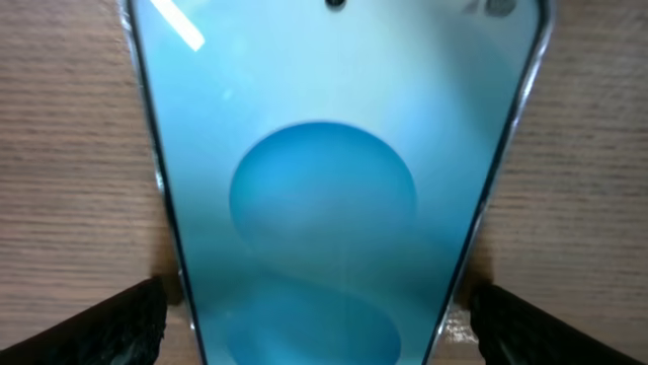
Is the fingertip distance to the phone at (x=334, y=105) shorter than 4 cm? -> No
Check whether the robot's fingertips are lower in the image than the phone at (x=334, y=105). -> Yes
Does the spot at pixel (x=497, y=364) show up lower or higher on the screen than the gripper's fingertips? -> Lower
